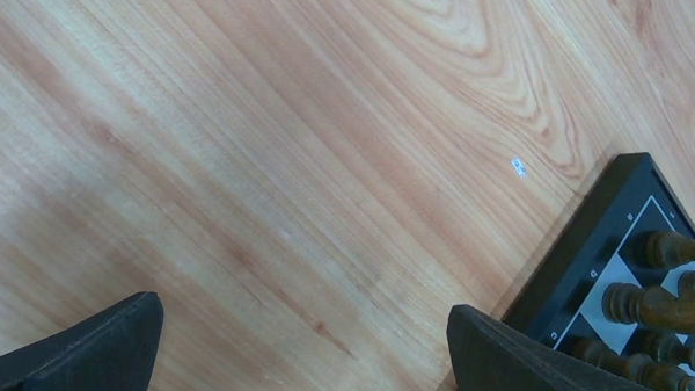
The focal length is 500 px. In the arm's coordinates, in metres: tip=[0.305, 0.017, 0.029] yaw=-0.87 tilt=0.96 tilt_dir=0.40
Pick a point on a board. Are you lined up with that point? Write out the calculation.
Board: at (633, 207)
Where the gripper would land if lowered straight down: (279, 305)
Gap right in the image ≈ 0.151 m
Gap up in the image ≈ 0.040 m
Image right, in the arm's axes = (cos(yaw), sin(yaw)) = (cos(-0.87), sin(-0.87)) = (0.645, -0.764)
Image up, in the arm's axes = (-sin(yaw), cos(yaw)) = (0.764, 0.645)
Move = gap right · image right + gap up · image up = 0.151 · (0.645, -0.764) + 0.040 · (0.764, 0.645) = (0.128, -0.090) m
Goal = tip + move = (0.305, 0.017) + (0.128, -0.090) = (0.433, -0.073) m
Distance to move = √(0.128² + (-0.090)²) = 0.156 m
Lined up (within 0.02 m)? 0.156 ≥ 0.02, so no
